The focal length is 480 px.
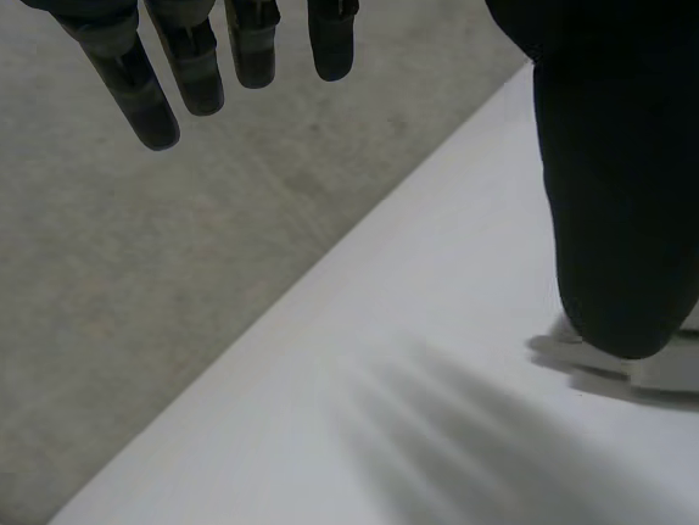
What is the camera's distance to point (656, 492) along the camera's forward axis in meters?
0.24

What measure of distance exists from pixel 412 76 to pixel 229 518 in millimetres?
649

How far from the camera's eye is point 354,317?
1.848 ft

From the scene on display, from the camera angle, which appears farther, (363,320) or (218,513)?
(363,320)

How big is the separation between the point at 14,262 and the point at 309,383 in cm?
40.3

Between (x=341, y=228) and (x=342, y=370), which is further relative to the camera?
(x=341, y=228)

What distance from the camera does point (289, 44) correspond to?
0.68 meters

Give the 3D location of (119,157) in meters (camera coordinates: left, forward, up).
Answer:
(0.298, 0.617, 0.136)

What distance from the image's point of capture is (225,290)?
2.257 feet

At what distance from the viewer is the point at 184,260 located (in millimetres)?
662

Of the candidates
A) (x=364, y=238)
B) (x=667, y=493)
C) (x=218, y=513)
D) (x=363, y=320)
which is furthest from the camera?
(x=364, y=238)

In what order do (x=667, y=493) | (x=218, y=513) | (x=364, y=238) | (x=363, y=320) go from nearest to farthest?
(x=667, y=493) → (x=218, y=513) → (x=363, y=320) → (x=364, y=238)

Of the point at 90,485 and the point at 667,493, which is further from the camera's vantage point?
the point at 90,485

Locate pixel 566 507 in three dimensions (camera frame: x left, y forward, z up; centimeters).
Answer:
(-11.9, 26.0, -13.5)

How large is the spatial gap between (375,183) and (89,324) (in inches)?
17.86

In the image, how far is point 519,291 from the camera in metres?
0.43

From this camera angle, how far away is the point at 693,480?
0.23 meters

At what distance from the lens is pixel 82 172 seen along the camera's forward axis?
60.4cm

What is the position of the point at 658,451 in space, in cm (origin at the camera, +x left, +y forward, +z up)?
(-16.5, 25.3, -10.1)

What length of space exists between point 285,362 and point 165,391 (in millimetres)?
217

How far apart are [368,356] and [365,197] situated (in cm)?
32.2

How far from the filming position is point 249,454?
0.48m

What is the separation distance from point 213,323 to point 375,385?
32.3cm
